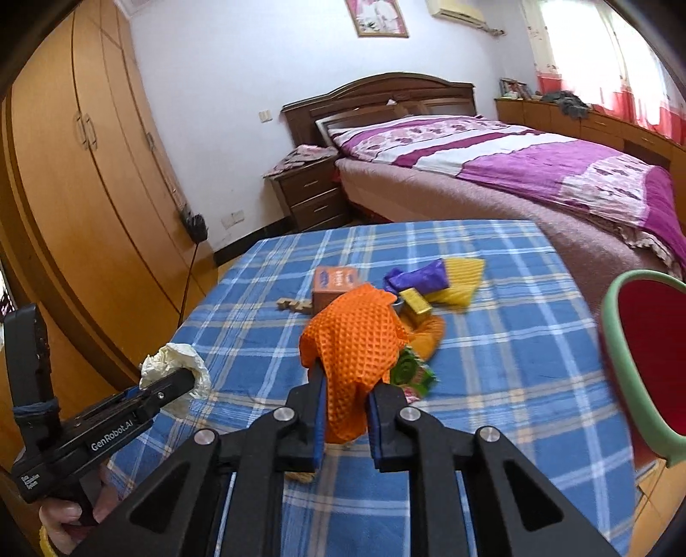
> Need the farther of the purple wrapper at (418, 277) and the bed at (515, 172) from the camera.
the bed
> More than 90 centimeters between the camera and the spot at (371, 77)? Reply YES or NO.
YES
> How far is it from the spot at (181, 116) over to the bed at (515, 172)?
about 206 centimeters
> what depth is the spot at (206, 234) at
about 145 centimeters
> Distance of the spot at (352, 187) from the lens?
about 158 centimeters
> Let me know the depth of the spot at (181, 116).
about 129 centimeters
